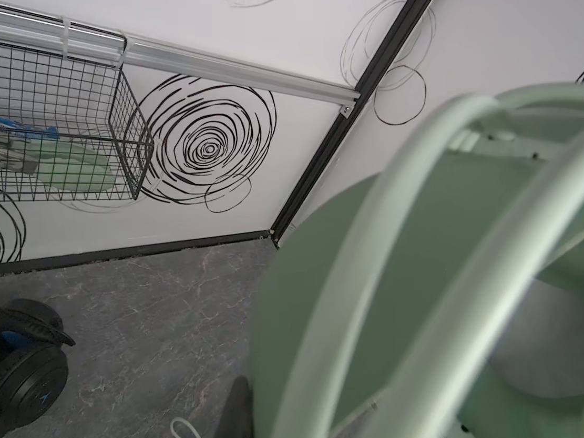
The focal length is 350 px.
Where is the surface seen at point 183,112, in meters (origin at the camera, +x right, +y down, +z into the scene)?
(-0.196, -0.180, 0.604)

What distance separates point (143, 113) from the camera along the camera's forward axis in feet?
1.850

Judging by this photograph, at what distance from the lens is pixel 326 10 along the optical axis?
0.604m

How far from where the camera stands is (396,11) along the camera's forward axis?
2.290 ft

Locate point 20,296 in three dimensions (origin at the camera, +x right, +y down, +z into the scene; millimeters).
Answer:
(-460, 122, 564)

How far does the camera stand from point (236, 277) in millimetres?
830

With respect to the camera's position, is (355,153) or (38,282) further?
(355,153)

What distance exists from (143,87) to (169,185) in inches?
8.74

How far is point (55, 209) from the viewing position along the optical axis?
59.7 cm

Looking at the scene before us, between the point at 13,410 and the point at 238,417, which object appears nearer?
the point at 238,417

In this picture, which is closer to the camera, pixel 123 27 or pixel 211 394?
pixel 123 27

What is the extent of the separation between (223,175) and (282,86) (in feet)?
0.758

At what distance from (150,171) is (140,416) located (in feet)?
1.275

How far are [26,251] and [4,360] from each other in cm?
26.6

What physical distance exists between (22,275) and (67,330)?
12.9cm

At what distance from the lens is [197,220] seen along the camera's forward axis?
830 millimetres

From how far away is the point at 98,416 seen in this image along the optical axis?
52.0 centimetres

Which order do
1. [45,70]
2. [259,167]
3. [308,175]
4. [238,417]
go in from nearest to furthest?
1. [238,417]
2. [45,70]
3. [259,167]
4. [308,175]

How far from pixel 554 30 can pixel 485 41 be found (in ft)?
0.312

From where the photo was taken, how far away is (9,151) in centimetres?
31.3

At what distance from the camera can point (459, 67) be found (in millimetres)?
666

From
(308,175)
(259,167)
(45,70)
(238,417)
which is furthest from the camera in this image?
(308,175)

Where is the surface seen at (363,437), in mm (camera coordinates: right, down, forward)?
(10, 30, 56)
